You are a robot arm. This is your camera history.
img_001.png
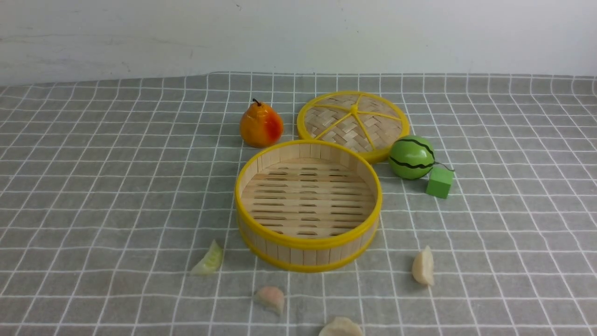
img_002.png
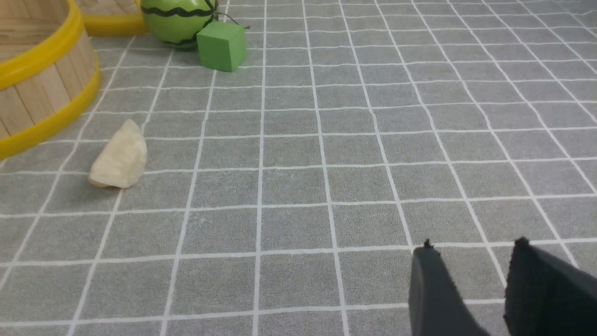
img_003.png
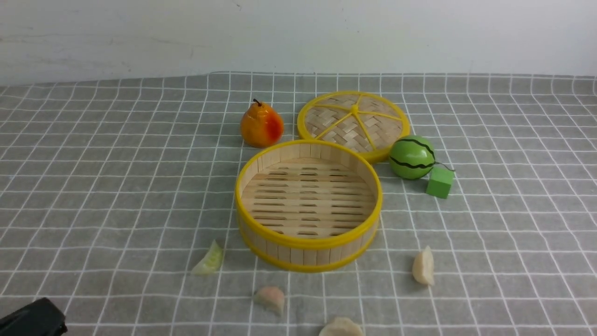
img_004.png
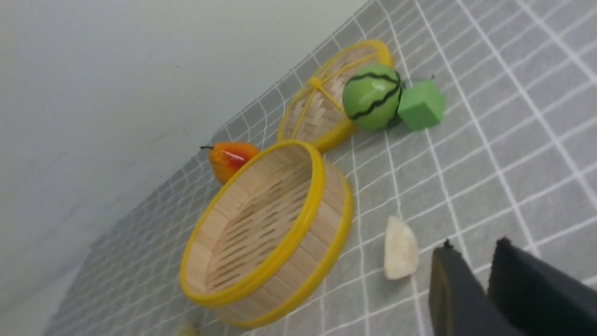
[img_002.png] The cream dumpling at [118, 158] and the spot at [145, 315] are 12 centimetres apart.
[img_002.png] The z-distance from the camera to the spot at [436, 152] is 34 centimetres.
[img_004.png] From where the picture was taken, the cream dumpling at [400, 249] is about 37 centimetres away.
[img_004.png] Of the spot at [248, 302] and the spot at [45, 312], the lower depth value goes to the spot at [248, 302].
